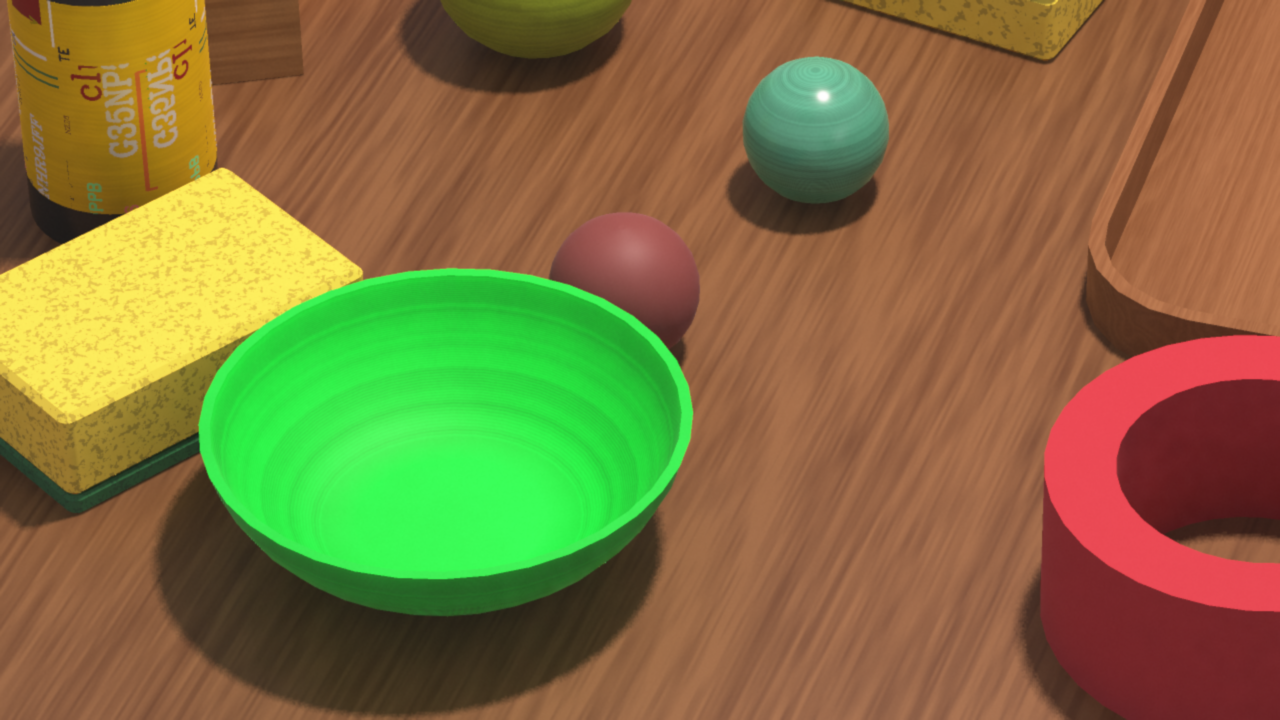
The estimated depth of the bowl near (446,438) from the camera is 1.5 meters.
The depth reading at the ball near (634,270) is 1.6 meters.
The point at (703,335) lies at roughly 1.6 meters from the camera.
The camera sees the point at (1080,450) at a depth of 1.5 meters.
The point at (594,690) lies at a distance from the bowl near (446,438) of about 0.1 meters.
